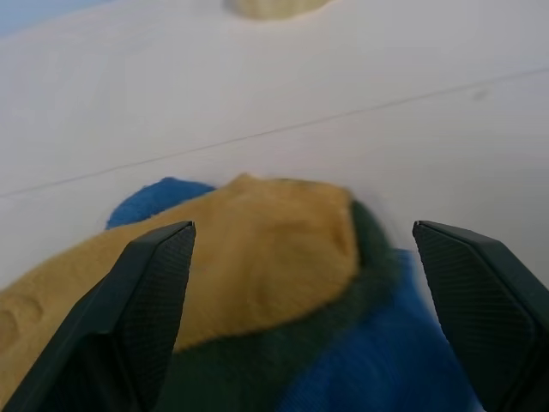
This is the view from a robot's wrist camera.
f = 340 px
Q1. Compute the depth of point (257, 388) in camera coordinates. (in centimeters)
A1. 10.5

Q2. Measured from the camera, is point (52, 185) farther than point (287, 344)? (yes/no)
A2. yes

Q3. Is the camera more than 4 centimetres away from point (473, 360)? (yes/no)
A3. yes

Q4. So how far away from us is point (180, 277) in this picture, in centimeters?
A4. 9.0

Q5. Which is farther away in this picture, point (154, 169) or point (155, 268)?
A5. point (154, 169)

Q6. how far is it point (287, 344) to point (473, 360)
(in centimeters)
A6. 5.6

